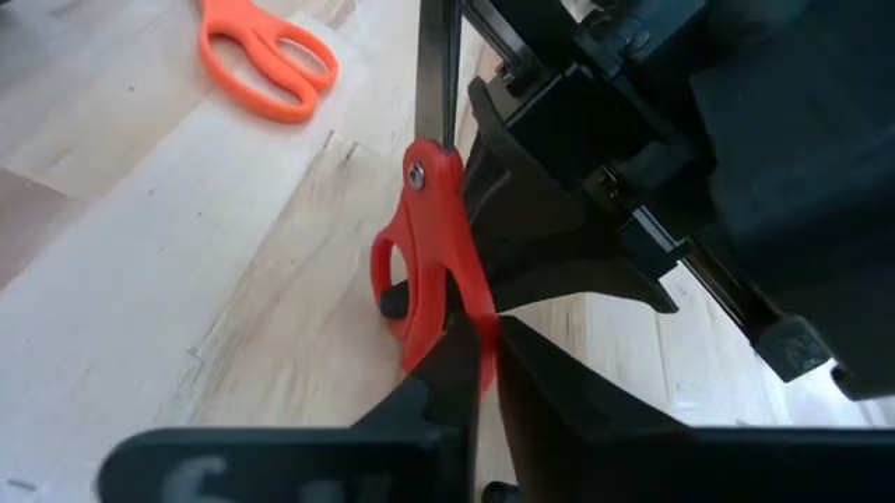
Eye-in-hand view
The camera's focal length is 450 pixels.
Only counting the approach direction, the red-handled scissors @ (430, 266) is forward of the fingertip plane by 1 cm.
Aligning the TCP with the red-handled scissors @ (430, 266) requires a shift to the left.
